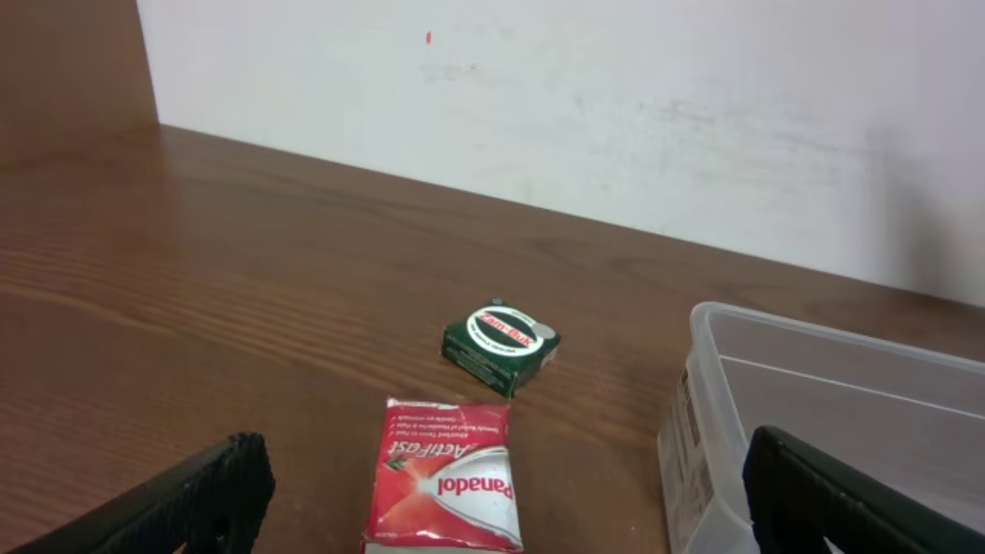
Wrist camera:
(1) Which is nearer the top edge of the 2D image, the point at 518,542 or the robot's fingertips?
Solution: The robot's fingertips are nearer the top of the 2D image than the point at 518,542.
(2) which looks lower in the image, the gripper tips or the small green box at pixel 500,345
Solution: In the image, the gripper tips appear lower than the small green box at pixel 500,345.
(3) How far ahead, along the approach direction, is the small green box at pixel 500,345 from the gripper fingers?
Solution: 21.7 centimeters from the fingertips.
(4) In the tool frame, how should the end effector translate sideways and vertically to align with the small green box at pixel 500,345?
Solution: Go 0.3 centimeters to the right and 12.0 centimeters down.
